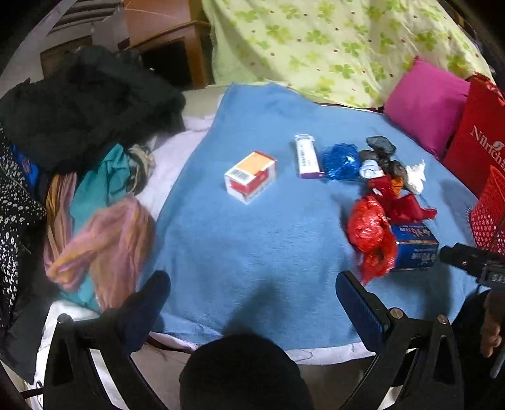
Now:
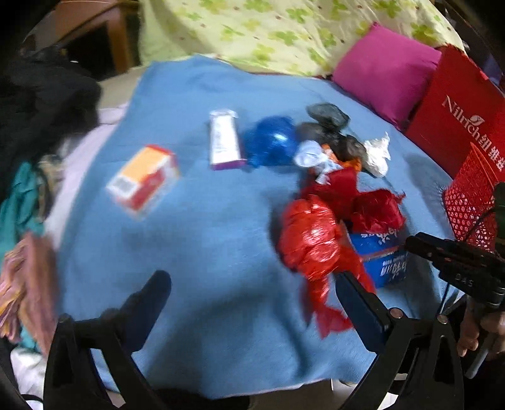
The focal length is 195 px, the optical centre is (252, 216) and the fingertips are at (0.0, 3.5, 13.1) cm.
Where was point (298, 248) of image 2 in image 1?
[360, 229]
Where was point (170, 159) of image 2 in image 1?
[274, 163]
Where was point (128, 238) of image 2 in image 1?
[238, 214]
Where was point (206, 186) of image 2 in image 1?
[295, 187]
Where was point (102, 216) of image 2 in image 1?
[209, 197]
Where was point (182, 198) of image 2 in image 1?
[278, 193]
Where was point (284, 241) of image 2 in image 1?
[349, 226]
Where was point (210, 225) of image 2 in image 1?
[301, 212]
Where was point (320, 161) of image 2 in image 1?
[376, 176]
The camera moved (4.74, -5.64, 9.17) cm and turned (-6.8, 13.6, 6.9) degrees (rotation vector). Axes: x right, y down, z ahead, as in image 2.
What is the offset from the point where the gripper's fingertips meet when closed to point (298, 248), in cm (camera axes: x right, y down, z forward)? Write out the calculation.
Match in image 1: (360, 229)
Lens distortion: large, but it has little effect on this depth
Corrected for the turn = (360, 229) rotated by (6.8, -13.6, -6.9) degrees = (305, 196)
Disparity in y = 196 − 248 = -52 px
Pixels from centre = 196 − 216 = -20 px
Depth = (focal length × move down − pixels from centre × move ahead) / disparity = (195 × (-5.64) − (-20) × 9.17) / (-52) = (-1099.8 − (-183.4)) / (-52) = -916.4 / (-52) = 17.6 cm
Right of the camera ≈ 4.3 cm
Down from the camera ≈ 3.0 cm
From the fingertips = (right, down, depth) − fingertips = (4.3, 3.0, 17.6) − (0.0, 3.5, 13.1) = (4.3, -0.5, 4.5) cm
Would closing now pinch that exact spot? no
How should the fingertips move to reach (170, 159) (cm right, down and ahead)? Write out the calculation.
Match in image 1: (274, 163)
Lens distortion: too large to triangulate
Estimated depth ≈ 21.1 cm
Right of the camera ≈ -9.8 cm
Down from the camera ≈ -6.9 cm
From the fingertips = (right, down, depth) − fingertips = (-9.8, -6.9, 21.1) − (0.0, 3.5, 13.1) = (-9.8, -10.4, 8.0) cm
Would closing now pinch that exact spot? no
